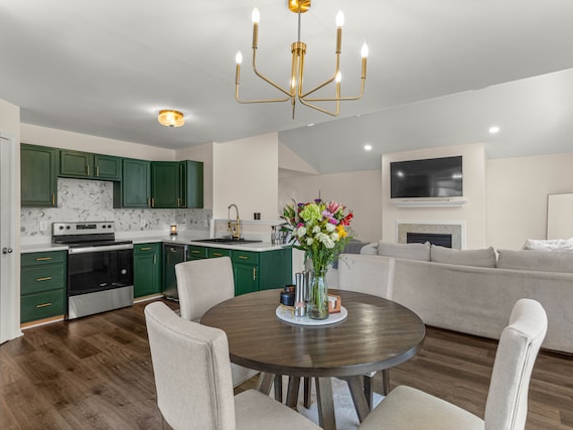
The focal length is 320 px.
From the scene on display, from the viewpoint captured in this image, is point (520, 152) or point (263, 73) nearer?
point (263, 73)

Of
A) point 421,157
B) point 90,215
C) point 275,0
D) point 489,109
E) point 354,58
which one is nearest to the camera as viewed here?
point 275,0

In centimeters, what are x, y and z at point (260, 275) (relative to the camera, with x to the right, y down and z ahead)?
(-29, 68, 367)

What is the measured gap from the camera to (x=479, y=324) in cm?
305

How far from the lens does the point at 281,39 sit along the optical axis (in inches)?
81.1

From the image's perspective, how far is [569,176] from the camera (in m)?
5.89

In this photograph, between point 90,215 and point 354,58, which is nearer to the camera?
point 354,58

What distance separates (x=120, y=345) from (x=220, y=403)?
103 inches

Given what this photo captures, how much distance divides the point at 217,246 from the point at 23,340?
6.82 ft

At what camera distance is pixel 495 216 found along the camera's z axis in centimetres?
654

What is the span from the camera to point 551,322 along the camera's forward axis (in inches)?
109

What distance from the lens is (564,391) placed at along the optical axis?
218 centimetres

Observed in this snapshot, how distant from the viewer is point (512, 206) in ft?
20.9

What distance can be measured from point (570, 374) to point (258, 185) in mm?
4492

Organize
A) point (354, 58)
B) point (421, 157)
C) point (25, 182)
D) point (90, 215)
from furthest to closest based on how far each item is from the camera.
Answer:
point (421, 157) > point (90, 215) > point (25, 182) > point (354, 58)

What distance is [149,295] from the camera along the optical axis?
4668 millimetres

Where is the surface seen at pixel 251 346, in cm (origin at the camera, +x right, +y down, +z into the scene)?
(-14, 51, 125)

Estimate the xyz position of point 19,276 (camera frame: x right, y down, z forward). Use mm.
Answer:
(-2744, 631, 3384)

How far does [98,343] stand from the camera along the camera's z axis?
10.1 feet

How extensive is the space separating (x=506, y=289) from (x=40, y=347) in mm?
4310

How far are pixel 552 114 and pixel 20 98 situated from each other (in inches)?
284

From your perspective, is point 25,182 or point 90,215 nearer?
point 25,182

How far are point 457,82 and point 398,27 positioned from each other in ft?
3.62
